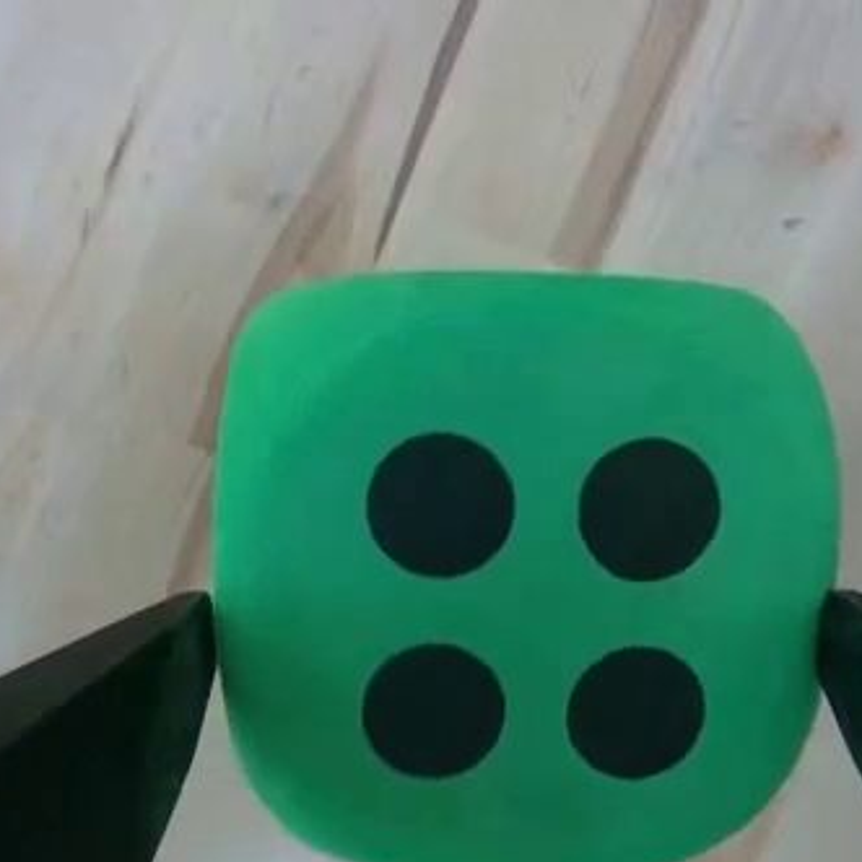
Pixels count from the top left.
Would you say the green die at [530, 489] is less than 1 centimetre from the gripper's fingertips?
no

